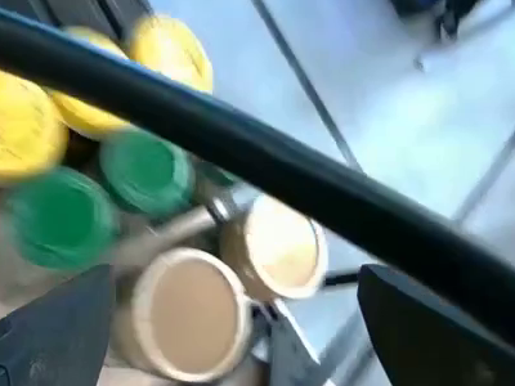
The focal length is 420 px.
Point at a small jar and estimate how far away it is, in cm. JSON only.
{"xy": [1, 133], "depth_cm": 16.3}
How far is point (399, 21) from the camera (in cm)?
266.0
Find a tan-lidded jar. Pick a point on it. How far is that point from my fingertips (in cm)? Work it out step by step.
Where the fingertips would meet: at (239, 282), depth: about 10.9 cm
Tan-lidded jar: at (273, 241), depth: about 22.4 cm
Ahead = object depth - fingertip depth = 22.4 - 10.9 = 11.5 cm
Right of the fingertips: about 2.9 cm
Down from the fingertips: about -0.3 cm
Distance = sqrt(ahead^2 + right^2 + down^2) = sqrt(11.5^2 + 2.9^2 + (-0.3)^2) = 11.9 cm
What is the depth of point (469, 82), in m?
3.002
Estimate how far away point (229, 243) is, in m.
0.227
